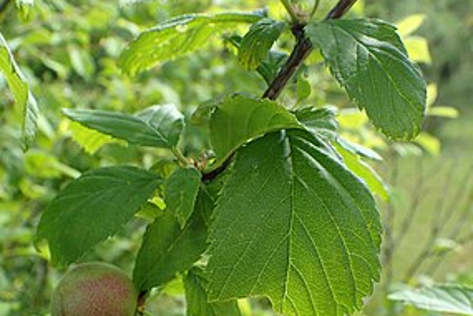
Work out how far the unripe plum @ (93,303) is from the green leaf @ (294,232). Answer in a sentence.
The distance is about 6.0 cm.
